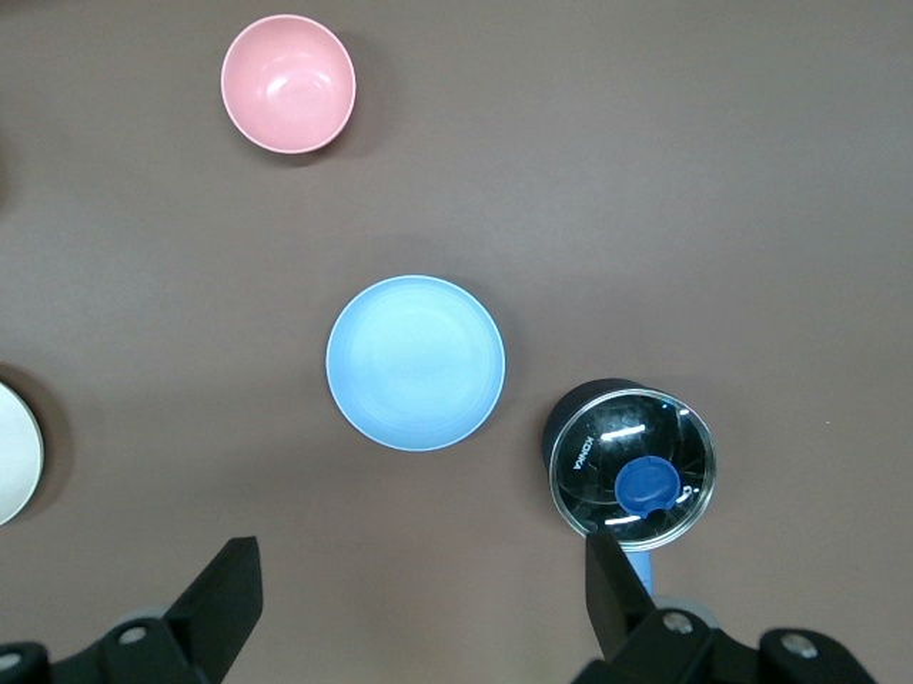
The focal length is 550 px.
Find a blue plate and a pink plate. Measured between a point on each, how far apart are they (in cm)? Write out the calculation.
Blue plate: at (414, 349), depth ≈ 64.0 cm
Pink plate: at (287, 67), depth ≈ 59.9 cm
Difference across the image ≈ 33.8 cm
Depth difference = 64.0 − 59.9 = 4.1 cm
Distance = √(difference across the image² + depth difference²) = √(33.8² + 4.1²) = 34.0 cm
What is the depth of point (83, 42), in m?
0.60
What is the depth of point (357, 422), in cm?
63.1
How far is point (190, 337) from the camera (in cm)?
64.1
